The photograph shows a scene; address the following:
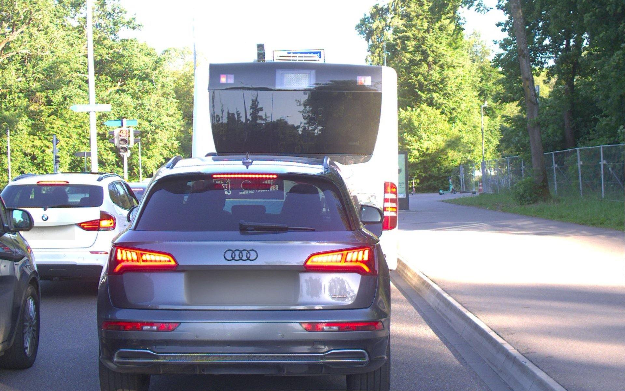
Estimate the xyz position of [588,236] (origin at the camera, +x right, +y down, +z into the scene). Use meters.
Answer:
(5.52, 0.87, 22.11)

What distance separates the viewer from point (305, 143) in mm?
13274

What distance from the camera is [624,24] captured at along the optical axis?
1557 inches

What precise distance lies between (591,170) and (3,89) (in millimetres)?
38956

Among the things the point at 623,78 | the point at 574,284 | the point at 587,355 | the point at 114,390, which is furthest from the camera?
the point at 623,78

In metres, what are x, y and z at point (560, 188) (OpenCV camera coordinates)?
(10.34, -0.12, 46.07)

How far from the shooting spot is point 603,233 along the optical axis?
2291 cm

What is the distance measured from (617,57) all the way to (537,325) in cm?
3332

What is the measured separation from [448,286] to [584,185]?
1191 inches

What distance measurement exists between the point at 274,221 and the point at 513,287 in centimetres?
673

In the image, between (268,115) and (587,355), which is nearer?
(587,355)

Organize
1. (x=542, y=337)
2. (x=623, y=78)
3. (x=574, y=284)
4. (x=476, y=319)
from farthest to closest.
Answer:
1. (x=623, y=78)
2. (x=574, y=284)
3. (x=476, y=319)
4. (x=542, y=337)

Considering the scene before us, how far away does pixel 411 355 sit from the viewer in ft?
31.1

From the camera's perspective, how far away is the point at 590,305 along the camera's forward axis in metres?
11.2

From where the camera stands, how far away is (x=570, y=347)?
874 cm

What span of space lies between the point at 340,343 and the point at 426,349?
11.5 feet

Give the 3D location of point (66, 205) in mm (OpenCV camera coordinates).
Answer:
(-2874, 158, 13133)

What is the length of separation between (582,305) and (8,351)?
588 cm

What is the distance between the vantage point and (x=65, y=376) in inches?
336

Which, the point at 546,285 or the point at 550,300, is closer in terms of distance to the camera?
the point at 550,300

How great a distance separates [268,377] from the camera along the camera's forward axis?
6611mm

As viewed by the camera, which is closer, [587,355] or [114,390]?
[114,390]

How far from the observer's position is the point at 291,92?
13304mm
